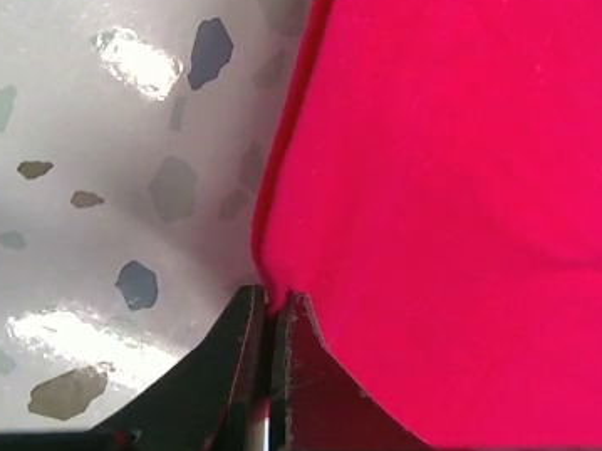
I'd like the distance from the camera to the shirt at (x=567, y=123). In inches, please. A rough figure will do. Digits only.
10
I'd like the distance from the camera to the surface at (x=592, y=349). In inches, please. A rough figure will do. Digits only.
12
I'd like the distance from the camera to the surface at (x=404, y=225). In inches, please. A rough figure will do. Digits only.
9
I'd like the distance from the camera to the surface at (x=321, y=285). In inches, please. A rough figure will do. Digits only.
9
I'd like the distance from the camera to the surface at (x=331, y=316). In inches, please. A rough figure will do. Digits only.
9
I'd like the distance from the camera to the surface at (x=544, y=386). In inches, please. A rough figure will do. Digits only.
11
